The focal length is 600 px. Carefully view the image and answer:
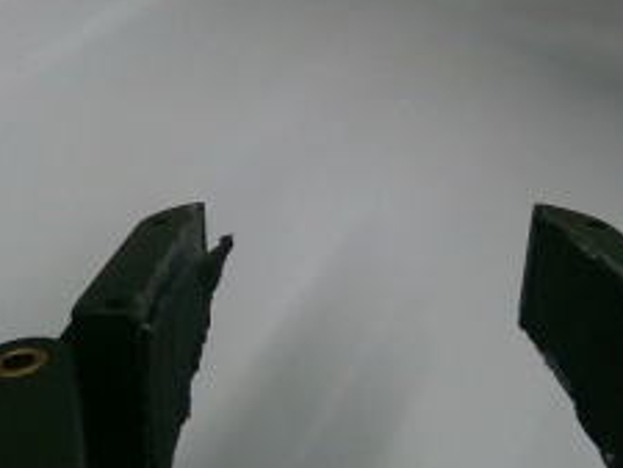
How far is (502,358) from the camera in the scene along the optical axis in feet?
0.64

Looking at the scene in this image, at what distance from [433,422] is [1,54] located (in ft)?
0.67

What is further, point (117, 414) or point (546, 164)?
point (546, 164)

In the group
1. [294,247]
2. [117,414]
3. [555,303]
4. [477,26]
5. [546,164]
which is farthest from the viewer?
[477,26]

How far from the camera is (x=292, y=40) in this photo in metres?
0.26

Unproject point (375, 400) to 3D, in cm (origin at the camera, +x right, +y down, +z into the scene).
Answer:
(1.9, 4.9, 18.1)

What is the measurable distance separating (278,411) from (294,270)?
1.86 inches

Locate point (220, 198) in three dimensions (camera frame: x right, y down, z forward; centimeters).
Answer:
(-3.2, -1.3, 21.1)

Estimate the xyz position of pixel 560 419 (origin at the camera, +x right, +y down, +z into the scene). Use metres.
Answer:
(0.078, 0.058, 0.188)

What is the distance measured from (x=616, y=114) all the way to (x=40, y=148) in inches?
9.72

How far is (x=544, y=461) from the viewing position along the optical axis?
180 mm

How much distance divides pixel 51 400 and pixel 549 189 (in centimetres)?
22.1

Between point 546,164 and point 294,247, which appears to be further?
point 546,164

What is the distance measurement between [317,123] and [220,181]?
0.05m

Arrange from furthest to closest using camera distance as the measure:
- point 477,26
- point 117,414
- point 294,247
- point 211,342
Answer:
point 477,26, point 294,247, point 211,342, point 117,414

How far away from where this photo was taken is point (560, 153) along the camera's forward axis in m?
0.26

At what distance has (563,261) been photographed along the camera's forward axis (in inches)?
3.51

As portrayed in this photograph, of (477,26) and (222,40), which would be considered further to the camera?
(477,26)

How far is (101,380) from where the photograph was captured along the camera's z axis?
0.231 feet

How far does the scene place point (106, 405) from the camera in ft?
0.23

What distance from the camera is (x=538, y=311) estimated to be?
97 mm

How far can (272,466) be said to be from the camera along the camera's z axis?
16.5cm

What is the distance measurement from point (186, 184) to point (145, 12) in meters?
0.09
